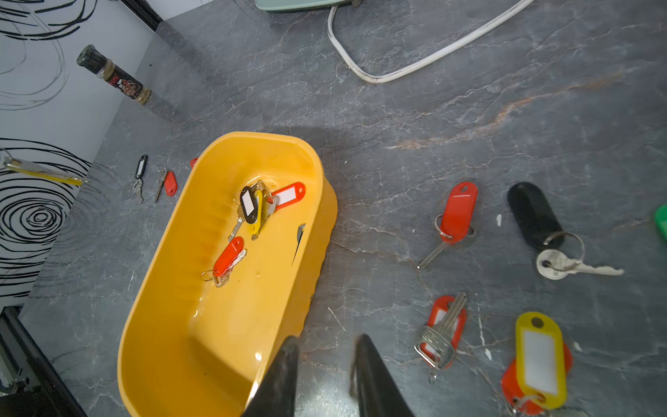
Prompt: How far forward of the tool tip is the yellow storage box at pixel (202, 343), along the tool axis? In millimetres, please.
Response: ~105 mm

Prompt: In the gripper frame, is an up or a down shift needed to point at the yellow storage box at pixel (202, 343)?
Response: down

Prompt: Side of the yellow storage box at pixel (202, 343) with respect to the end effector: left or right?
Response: left

